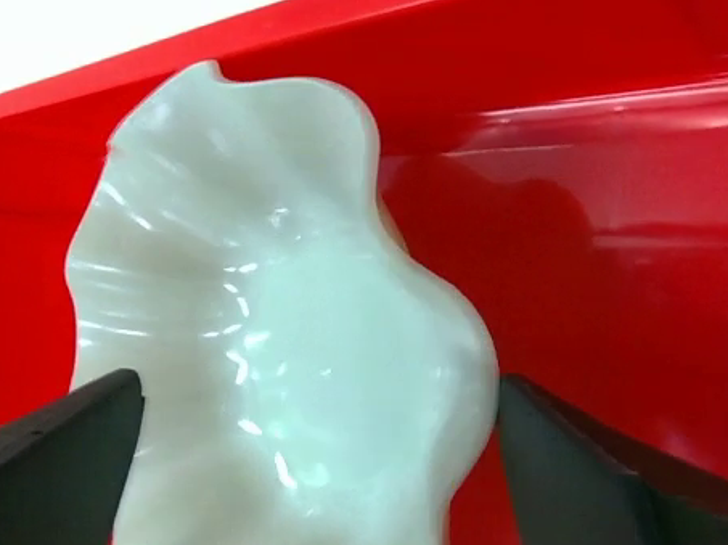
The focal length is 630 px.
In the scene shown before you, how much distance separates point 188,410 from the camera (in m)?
0.24

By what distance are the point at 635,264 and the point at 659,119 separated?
44 millimetres

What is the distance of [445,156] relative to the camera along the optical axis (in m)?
0.24

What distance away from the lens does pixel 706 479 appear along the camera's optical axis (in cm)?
8.4

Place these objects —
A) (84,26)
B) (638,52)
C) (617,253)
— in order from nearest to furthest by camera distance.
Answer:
(638,52)
(617,253)
(84,26)

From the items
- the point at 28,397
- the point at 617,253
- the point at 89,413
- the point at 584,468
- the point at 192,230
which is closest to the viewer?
the point at 584,468

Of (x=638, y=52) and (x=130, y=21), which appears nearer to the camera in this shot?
(x=638, y=52)

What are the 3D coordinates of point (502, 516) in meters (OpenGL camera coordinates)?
(0.049, -0.087, -0.221)

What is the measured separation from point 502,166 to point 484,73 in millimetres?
40

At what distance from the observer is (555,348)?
212 millimetres

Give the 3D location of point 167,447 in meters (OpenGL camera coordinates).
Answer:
(-0.074, -0.066, -0.232)

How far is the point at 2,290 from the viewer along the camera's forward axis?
35.4 centimetres

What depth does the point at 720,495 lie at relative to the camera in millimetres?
76

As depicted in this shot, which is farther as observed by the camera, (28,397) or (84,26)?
(84,26)

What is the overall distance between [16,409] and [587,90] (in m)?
0.35

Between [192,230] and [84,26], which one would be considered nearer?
[192,230]

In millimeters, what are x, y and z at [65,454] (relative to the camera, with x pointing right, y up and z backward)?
(-51, -31, -103)

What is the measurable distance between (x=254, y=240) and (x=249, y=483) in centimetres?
9.0

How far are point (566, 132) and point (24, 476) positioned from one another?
18.5 centimetres

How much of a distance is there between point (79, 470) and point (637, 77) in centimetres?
17.8

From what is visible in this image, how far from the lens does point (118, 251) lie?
0.23 meters

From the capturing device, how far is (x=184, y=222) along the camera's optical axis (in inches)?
8.93

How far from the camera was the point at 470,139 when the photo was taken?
23.3 centimetres
